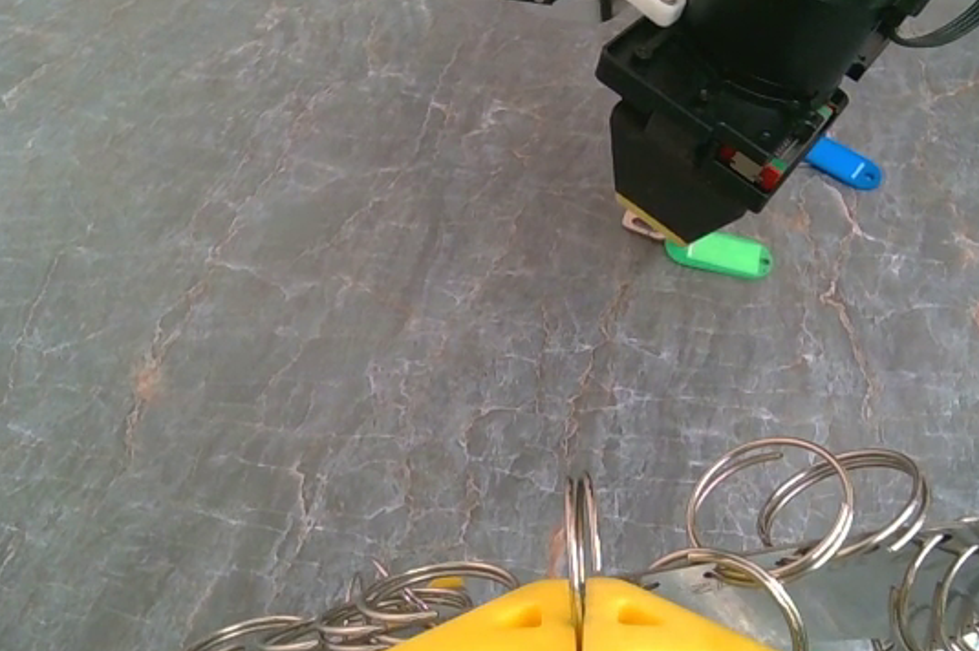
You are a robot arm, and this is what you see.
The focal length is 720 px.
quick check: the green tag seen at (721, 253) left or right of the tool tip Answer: right
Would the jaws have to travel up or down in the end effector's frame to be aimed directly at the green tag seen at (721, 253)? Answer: down
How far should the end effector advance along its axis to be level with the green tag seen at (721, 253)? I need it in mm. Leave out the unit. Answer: 233
